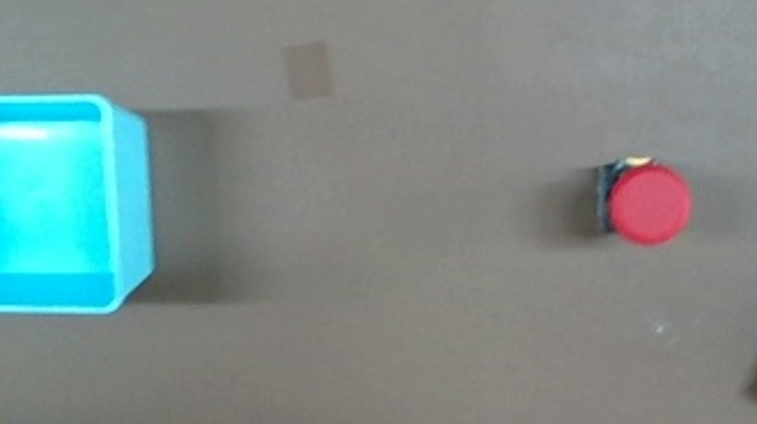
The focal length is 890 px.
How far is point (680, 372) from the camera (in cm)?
51.7
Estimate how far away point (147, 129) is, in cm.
50.1
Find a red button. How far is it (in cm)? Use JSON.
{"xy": [650, 205], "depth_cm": 42.2}
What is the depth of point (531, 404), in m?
0.523
